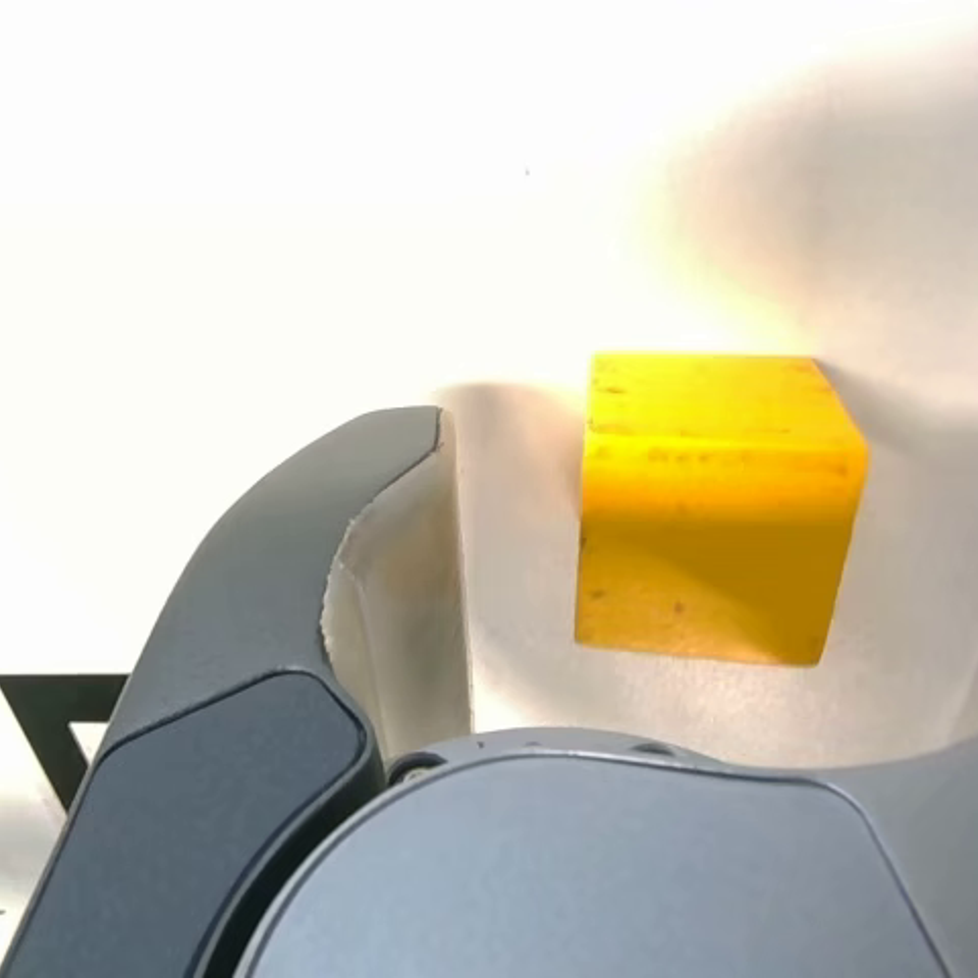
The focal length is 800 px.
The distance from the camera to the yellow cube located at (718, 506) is 5 in.
